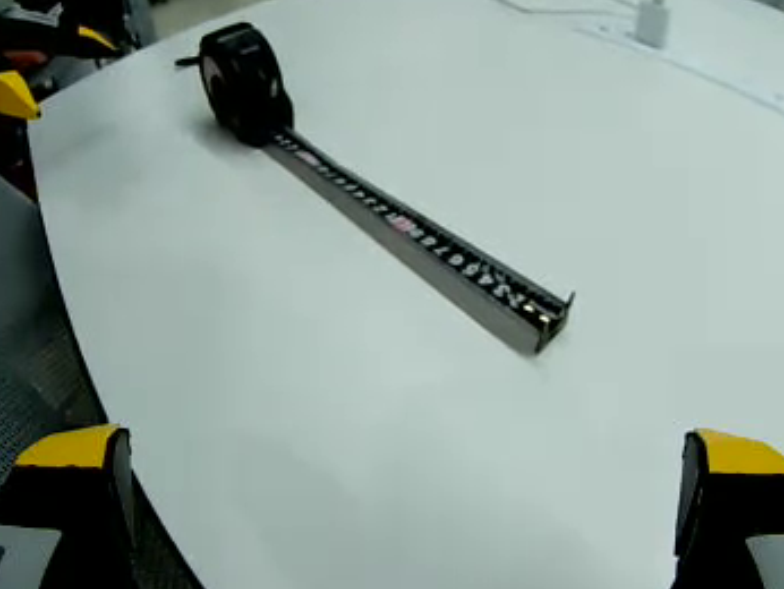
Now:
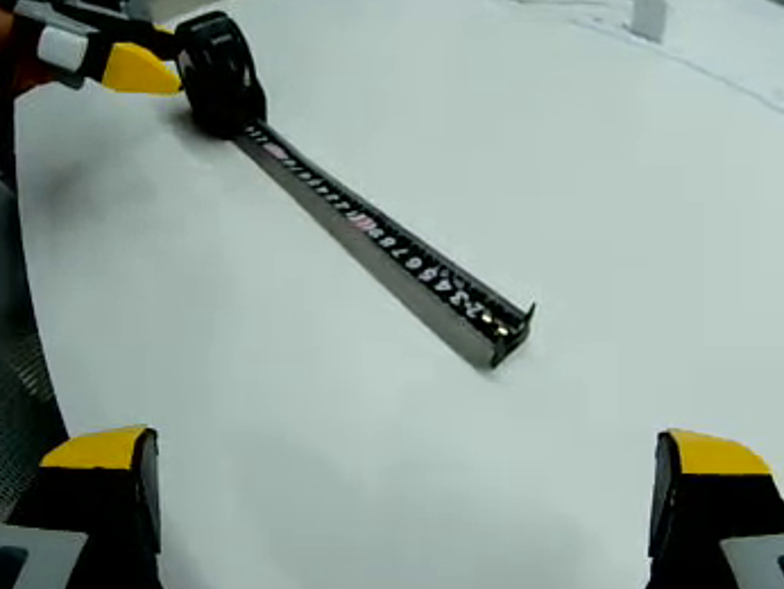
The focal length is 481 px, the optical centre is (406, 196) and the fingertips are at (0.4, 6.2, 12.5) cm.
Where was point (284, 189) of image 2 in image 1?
[319, 194]
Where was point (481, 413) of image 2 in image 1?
[515, 403]
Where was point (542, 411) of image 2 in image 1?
[582, 393]
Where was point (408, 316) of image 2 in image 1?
[452, 308]
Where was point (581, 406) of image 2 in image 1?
[617, 389]
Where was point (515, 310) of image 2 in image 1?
[555, 299]
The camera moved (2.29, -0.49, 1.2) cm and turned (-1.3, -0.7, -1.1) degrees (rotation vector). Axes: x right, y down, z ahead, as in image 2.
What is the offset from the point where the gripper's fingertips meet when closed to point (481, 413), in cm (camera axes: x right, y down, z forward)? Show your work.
Same point in image 1: (515, 403)
Lens distortion: too large to triangulate
Depth by eye ~ 17.6 cm
Right of the camera ~ 3.0 cm
Down from the camera ~ 8.7 cm
Offset = (right, down, depth) - fingertips = (3.0, 8.7, 17.6) - (0.4, 6.2, 12.5) = (2.6, 2.5, 5.1) cm
Is that point where the fingertips would close? no
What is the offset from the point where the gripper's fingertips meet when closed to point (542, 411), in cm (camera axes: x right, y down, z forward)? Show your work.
Same point in image 1: (582, 393)
Lens distortion: too large to triangulate
Depth by eye ~ 17.5 cm
Right of the camera ~ 5.5 cm
Down from the camera ~ 8.7 cm
Offset = (right, down, depth) - fingertips = (5.5, 8.7, 17.5) - (0.4, 6.2, 12.5) = (5.1, 2.5, 5.0) cm
Is that point where the fingertips would close? no
